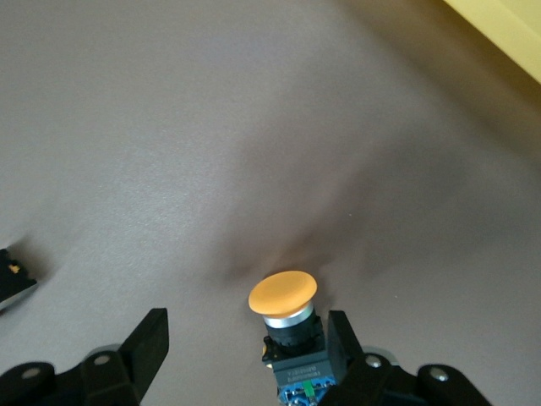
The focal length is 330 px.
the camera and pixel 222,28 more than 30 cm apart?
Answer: Nope.
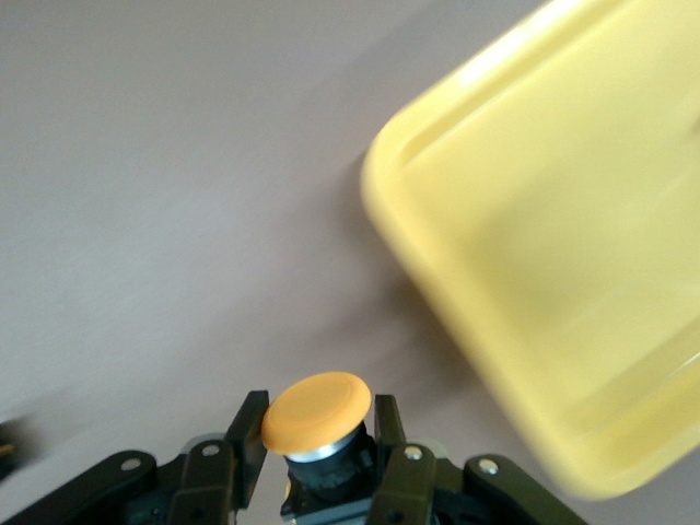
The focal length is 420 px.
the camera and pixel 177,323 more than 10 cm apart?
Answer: Yep.
